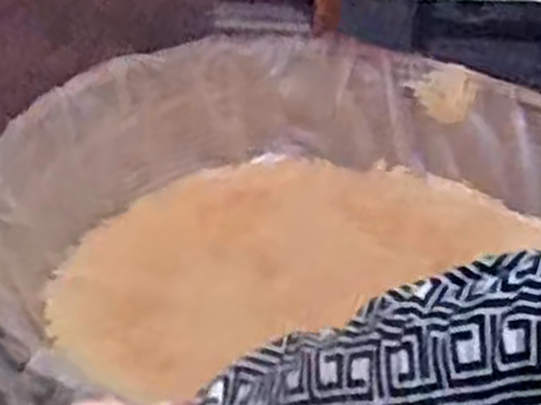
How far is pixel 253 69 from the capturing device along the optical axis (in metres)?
1.25

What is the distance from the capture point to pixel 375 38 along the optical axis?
1324 mm

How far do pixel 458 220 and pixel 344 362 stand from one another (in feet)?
2.54

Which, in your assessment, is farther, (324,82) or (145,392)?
(324,82)

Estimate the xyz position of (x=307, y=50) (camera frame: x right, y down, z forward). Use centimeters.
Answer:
(5.1, -20.8, 125.9)

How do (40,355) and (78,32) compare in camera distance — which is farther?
(78,32)

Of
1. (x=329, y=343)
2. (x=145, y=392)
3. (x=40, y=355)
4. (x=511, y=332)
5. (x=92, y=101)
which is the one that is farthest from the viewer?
(x=92, y=101)

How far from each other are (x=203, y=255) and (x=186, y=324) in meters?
0.11

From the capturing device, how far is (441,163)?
1.26 meters

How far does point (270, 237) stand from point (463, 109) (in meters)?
0.32

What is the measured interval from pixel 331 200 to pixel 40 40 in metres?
0.47

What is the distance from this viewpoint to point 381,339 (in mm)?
413

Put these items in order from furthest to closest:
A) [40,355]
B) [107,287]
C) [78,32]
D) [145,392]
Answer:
[78,32]
[107,287]
[145,392]
[40,355]

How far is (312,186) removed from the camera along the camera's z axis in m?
1.25

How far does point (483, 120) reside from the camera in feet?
4.08

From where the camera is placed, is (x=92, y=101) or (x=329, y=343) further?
(x=92, y=101)

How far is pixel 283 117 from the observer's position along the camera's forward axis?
130.7 centimetres

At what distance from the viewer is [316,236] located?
118.4cm

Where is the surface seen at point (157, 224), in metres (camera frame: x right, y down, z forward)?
(-0.138, 0.026, 1.150)

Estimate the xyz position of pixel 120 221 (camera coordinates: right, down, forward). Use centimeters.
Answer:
(-18.3, 2.3, 114.7)

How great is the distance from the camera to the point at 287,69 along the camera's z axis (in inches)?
49.34

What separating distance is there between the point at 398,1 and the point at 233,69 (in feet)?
0.78

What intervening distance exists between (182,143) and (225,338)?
1.230 feet
